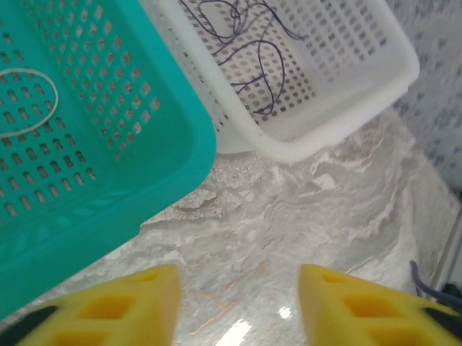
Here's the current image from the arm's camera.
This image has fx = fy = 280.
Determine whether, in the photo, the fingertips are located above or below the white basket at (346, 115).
below
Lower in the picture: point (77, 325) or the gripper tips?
point (77, 325)
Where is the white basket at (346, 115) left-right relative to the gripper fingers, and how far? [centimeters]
8.2 centimeters to the right
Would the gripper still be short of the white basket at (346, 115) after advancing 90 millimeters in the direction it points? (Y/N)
Y
